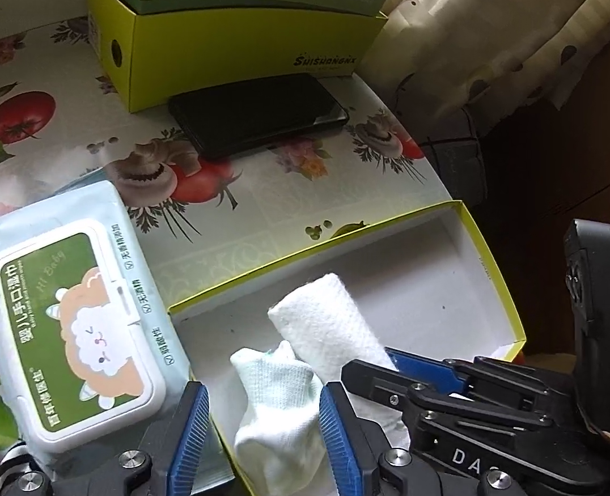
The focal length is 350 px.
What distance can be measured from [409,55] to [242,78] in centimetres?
22.2

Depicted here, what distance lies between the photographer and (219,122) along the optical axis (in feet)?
0.889

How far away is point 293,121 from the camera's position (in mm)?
305

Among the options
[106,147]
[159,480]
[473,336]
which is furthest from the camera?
[473,336]

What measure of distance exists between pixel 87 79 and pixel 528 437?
398mm

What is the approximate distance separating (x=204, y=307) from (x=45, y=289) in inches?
3.83

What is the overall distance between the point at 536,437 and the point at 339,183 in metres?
0.249

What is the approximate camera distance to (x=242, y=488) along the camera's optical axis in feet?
0.496

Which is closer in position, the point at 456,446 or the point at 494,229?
the point at 456,446

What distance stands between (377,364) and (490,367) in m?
0.071

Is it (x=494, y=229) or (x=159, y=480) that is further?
(x=494, y=229)

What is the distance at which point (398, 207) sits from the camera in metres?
0.324

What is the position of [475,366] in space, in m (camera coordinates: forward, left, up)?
(0.182, -0.104, -0.066)

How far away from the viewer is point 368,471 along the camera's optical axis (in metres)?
0.070

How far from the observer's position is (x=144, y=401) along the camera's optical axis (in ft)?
0.385

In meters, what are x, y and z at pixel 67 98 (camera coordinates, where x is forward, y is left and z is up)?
(0.237, 0.202, 0.144)

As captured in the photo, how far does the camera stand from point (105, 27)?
0.219 metres

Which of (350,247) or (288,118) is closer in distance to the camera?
(350,247)

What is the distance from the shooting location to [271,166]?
0.283 meters

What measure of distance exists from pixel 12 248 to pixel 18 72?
0.255m

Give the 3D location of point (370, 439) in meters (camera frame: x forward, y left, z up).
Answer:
(0.086, -0.020, -0.053)

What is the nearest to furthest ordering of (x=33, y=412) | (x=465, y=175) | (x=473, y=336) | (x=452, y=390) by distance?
(x=33, y=412)
(x=452, y=390)
(x=473, y=336)
(x=465, y=175)

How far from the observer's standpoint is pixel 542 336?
0.868 metres
